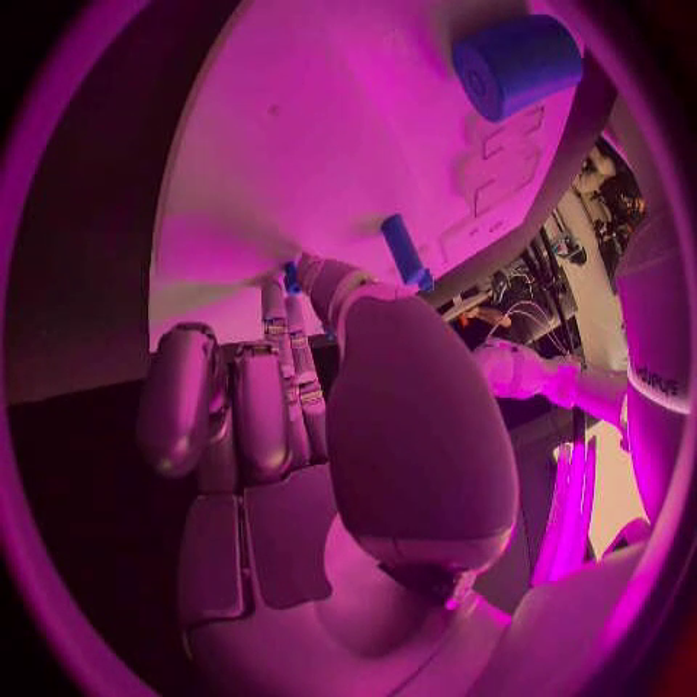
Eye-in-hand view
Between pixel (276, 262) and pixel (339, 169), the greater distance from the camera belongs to pixel (276, 262).
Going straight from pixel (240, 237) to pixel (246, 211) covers 16 mm.
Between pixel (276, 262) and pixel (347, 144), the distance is 80 mm.
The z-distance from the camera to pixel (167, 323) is 113 mm.
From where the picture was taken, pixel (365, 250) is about 167 mm away.
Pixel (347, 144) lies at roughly 75 mm from the camera.
